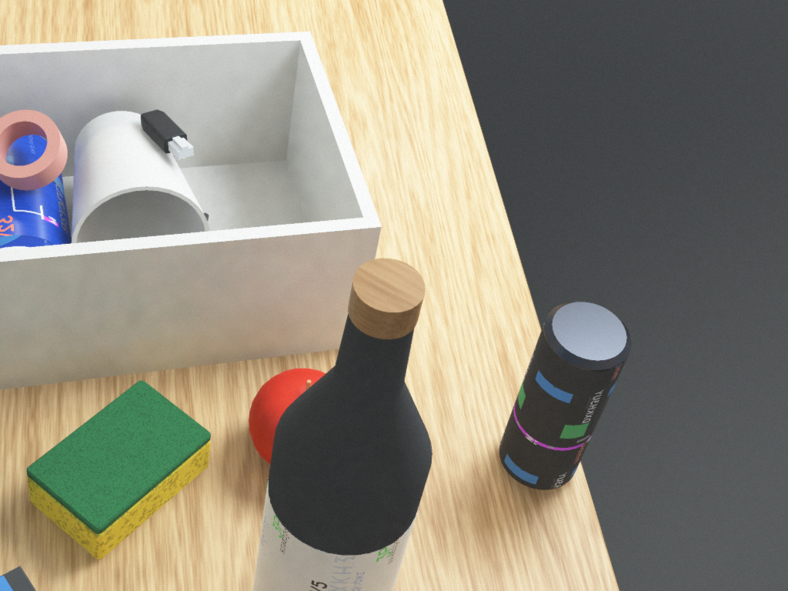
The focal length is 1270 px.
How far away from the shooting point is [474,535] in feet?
2.622

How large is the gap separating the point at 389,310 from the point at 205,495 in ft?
1.066

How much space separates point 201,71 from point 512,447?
0.350 m

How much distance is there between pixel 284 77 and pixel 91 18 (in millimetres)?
245

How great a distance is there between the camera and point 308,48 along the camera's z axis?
90.8cm

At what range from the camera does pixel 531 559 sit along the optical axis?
79.3 cm

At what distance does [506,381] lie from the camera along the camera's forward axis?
0.887m

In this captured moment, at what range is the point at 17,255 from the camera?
29.05 inches

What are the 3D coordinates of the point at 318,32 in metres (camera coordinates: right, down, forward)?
(-0.067, -0.232, 1.120)

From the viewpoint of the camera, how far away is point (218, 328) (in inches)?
32.73

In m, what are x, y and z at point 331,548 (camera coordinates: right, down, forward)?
(-0.030, 0.120, 0.600)

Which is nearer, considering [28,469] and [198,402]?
[28,469]

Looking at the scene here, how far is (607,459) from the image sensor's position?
1946mm

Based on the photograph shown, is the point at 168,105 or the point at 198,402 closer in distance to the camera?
the point at 198,402

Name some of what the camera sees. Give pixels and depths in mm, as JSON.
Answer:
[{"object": "cup", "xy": [125, 168], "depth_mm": 829}, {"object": "sponge", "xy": [118, 468], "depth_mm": 751}]

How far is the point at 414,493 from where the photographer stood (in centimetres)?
59.0

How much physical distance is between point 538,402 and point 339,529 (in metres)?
0.219

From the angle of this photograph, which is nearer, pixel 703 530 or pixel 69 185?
pixel 69 185
